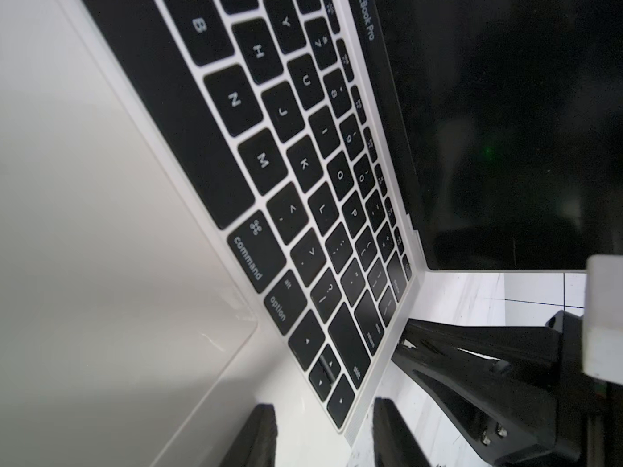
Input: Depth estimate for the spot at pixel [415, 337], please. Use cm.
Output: 18.5
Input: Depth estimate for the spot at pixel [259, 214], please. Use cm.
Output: 9.8
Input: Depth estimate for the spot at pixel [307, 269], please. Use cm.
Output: 11.8
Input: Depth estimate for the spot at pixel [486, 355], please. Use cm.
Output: 16.3
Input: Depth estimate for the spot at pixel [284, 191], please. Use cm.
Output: 10.8
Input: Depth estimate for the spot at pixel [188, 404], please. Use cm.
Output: 7.9
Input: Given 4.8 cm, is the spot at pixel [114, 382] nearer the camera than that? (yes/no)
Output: no
